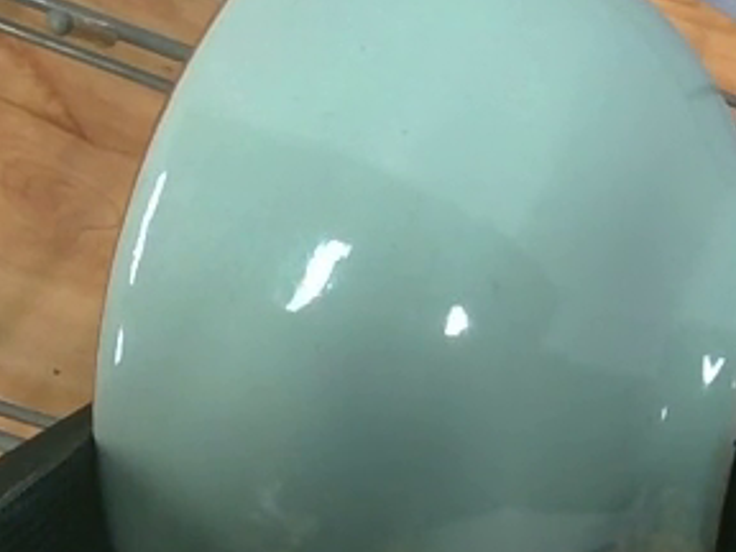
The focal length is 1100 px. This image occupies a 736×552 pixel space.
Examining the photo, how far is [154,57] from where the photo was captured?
0.32 meters

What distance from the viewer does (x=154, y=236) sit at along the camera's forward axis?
0.11 meters

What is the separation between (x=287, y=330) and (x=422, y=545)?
0.03 metres

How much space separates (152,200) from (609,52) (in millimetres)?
51

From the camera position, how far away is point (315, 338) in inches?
4.21

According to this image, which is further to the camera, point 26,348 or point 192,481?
point 26,348

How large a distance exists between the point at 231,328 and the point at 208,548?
2.4 centimetres

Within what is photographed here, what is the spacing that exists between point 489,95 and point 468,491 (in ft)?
0.13

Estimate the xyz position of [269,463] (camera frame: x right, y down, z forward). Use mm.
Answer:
(-9, 18, 109)

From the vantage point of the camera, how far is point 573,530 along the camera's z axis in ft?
0.38

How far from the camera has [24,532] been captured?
0.354 ft

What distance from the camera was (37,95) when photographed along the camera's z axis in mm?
314

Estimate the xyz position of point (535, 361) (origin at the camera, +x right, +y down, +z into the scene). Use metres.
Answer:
(0.017, 0.009, 0.110)

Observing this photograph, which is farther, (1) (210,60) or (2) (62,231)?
(2) (62,231)

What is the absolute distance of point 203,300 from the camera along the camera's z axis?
10.9cm

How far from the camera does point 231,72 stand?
4.38 inches

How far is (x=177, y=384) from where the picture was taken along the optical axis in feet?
0.36

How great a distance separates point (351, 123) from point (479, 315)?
0.074 ft

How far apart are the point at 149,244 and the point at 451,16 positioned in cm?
3.8

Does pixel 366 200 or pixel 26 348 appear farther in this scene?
pixel 26 348

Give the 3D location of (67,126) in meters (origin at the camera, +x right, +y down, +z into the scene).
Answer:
(-0.082, -0.042, 0.314)
